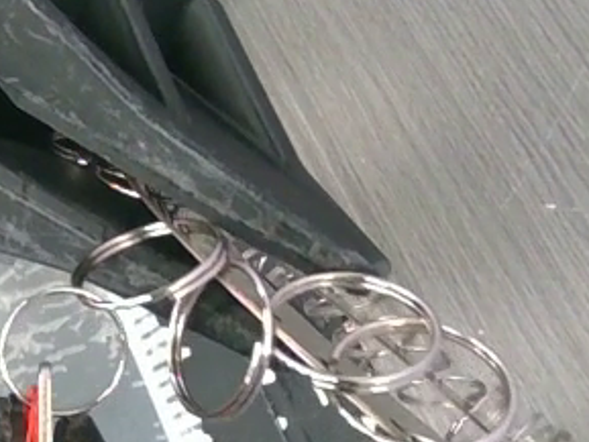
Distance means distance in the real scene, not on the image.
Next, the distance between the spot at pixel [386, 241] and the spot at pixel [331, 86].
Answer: approx 9.8 cm
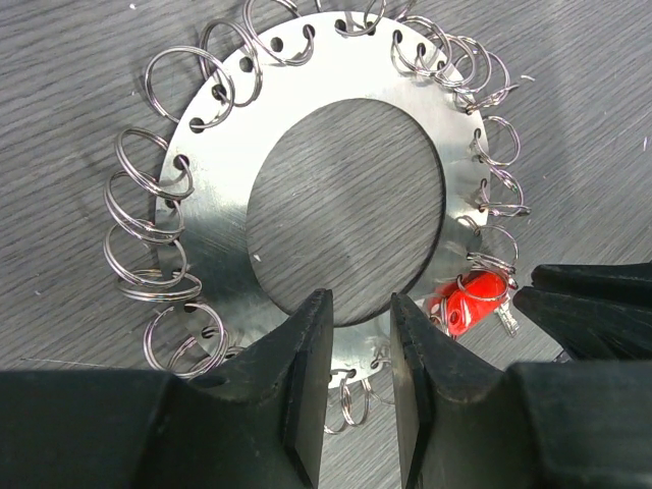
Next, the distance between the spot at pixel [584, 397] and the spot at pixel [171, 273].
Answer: approx 12.7 cm
